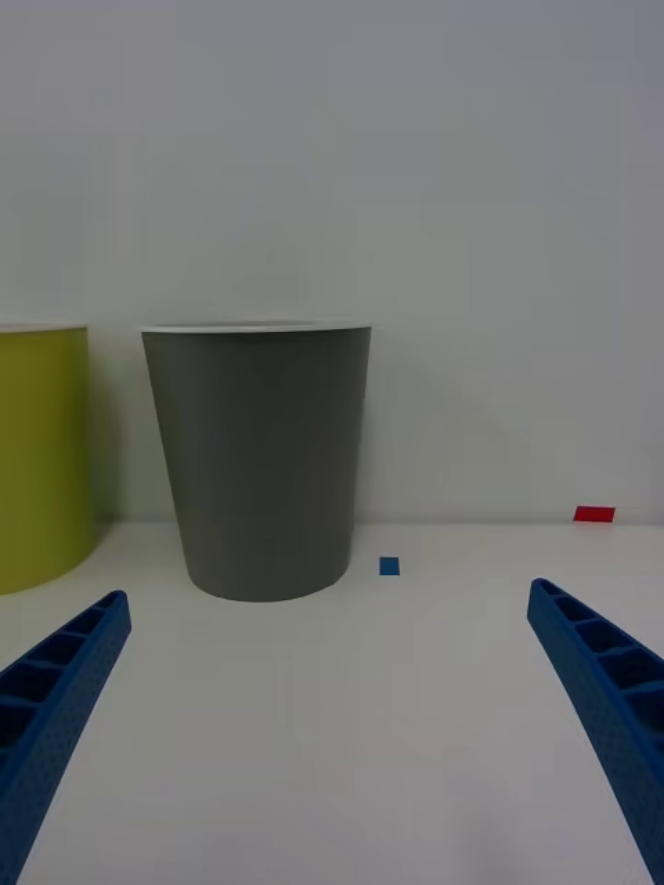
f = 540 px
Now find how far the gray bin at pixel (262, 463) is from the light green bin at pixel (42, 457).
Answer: 20.1 cm.
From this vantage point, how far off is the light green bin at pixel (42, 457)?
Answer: 46.2 cm.
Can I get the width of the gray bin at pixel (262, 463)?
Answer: 16.2 cm.
